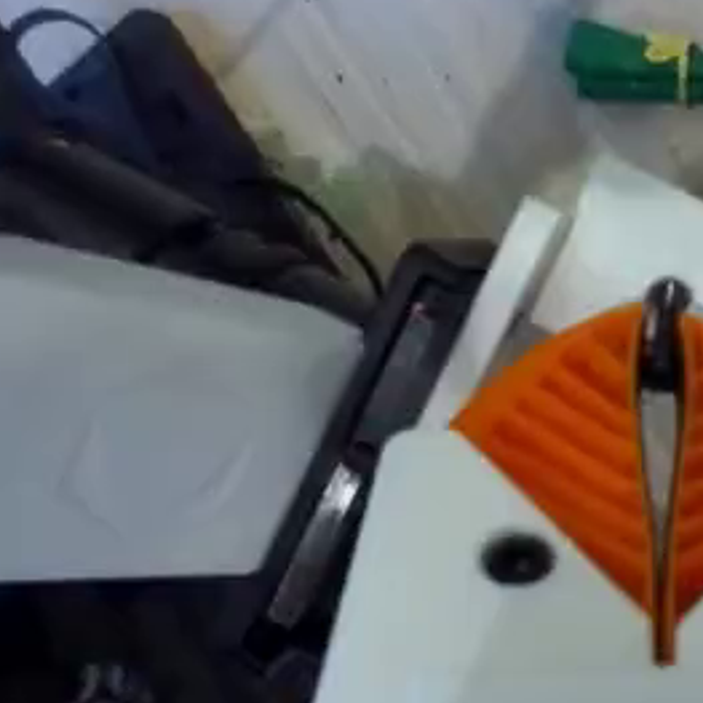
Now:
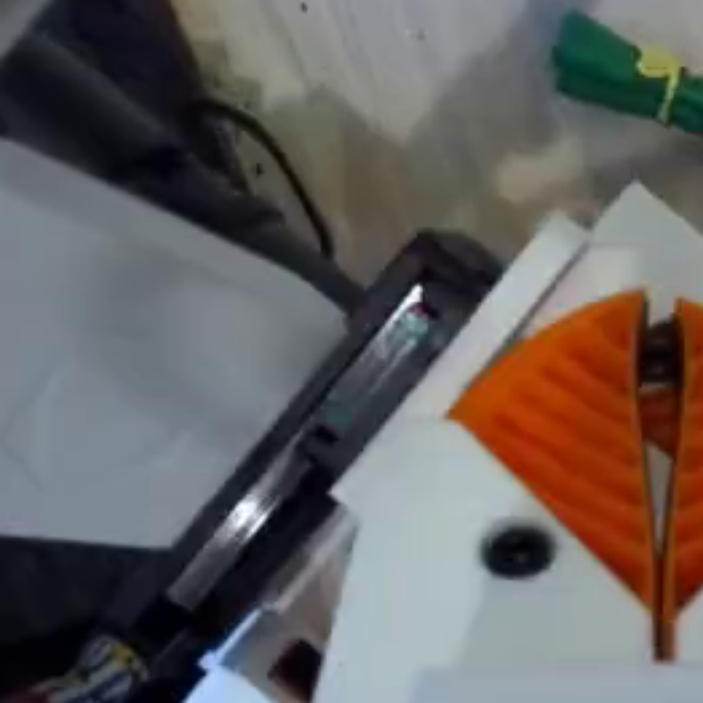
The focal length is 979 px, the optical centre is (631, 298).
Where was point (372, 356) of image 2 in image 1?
[394, 368]
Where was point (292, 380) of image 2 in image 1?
[324, 400]
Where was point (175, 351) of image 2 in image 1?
[201, 389]
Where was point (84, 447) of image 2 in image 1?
[140, 487]
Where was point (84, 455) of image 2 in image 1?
[141, 494]
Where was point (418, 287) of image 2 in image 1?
[419, 295]
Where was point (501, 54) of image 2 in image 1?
[522, 77]
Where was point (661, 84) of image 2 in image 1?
[672, 66]
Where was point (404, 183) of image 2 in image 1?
[462, 218]
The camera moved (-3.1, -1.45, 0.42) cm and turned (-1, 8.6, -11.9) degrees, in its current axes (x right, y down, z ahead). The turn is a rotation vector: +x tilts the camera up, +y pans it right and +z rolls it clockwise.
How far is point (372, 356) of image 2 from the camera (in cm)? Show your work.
Same point in image 1: (394, 368)
Lens distortion: small
Corrected for the turn = (394, 368) rotated by (1, -8.6, 11.9) degrees = (224, 285)
Parallax in x = 224 − 372 = -148 px
Pixels from centre = 224 − 631 = -407 px
Depth = (focal length × move right − pixels from centre × move ahead) / parallax = (979 × (-3.1) − (-407) × 0.42) / (-148) = (-3034.9 − (-170.94)) / (-148) = -2863.96 / (-148) = 19.4 cm
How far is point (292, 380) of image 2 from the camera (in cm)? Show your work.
Same point in image 1: (324, 400)
Lens distortion: small
Corrected for the turn = (324, 400) rotated by (1, -8.6, 11.9) degrees = (141, 303)
Parallax in x = 141 − 292 = -151 px
Pixels from centre = 141 − 631 = -490 px
Depth = (focal length × move right − pixels from centre × move ahead) / parallax = (979 × (-3.1) − (-490) × 0.42) / (-151) = (-3034.9 − (-205.8)) / (-151) = -2829.1 / (-151) = 18.7 cm
